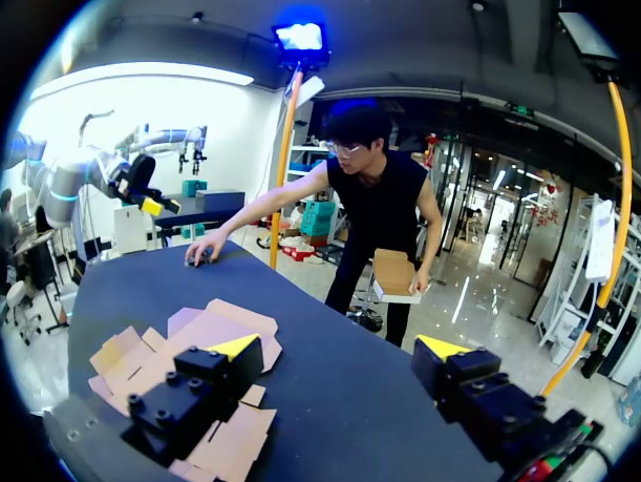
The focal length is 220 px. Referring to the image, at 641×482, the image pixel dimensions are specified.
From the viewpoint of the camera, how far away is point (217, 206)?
1420 millimetres

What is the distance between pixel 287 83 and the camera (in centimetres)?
300.8

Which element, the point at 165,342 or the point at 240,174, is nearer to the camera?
the point at 165,342

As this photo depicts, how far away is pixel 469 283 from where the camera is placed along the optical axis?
9.024 ft

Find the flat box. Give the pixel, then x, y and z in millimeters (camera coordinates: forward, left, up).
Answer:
(190, 325), at (397, 290, -178)

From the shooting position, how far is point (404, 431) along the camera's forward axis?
0.758 feet

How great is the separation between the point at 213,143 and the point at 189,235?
1.44 metres

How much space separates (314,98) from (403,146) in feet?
7.33

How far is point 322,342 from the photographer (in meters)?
0.43

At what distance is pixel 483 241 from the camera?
420.8cm

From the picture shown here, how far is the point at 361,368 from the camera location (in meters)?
0.37

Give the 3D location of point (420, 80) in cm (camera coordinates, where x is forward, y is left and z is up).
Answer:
(210.6, -125.0, 215.5)

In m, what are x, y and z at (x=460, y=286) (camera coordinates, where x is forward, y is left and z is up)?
(2.618, -1.972, -0.622)

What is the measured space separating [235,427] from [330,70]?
3654 millimetres

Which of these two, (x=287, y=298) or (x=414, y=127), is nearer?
(x=287, y=298)

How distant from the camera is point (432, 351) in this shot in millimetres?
91

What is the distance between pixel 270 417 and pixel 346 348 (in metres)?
0.23

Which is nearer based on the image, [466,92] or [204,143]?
[204,143]
